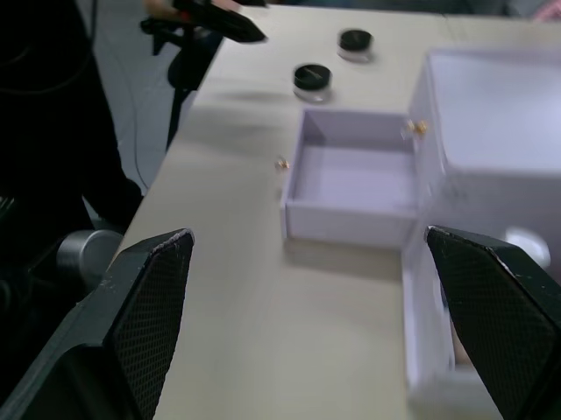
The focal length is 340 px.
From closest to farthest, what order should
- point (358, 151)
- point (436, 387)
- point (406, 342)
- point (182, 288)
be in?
point (182, 288), point (436, 387), point (406, 342), point (358, 151)

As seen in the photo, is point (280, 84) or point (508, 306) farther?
point (280, 84)

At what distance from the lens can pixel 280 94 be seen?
1.588 feet

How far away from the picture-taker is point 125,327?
60 millimetres

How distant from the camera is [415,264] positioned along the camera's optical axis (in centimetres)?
27.4

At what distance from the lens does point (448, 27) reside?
62.0 cm

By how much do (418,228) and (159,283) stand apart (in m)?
0.23

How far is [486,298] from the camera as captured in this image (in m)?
0.07

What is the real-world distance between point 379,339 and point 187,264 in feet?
0.72

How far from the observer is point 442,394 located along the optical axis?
0.717ft

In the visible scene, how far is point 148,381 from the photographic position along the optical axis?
6.9 centimetres

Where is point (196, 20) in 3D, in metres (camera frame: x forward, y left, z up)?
(0.392, 0.099, 0.216)

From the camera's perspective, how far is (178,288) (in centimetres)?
8.7

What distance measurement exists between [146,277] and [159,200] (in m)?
0.31

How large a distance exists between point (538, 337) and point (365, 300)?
239mm

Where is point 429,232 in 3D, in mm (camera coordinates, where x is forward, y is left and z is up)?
(106, -46, -8)

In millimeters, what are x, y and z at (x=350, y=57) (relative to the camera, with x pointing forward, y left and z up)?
(541, -107, 238)

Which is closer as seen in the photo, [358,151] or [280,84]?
[358,151]

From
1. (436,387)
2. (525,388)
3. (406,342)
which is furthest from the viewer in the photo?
(406,342)

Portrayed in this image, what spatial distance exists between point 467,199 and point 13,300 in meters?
0.41

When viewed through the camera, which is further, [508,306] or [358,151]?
[358,151]

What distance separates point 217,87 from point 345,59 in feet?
0.69

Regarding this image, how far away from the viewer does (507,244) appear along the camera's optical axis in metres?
0.08
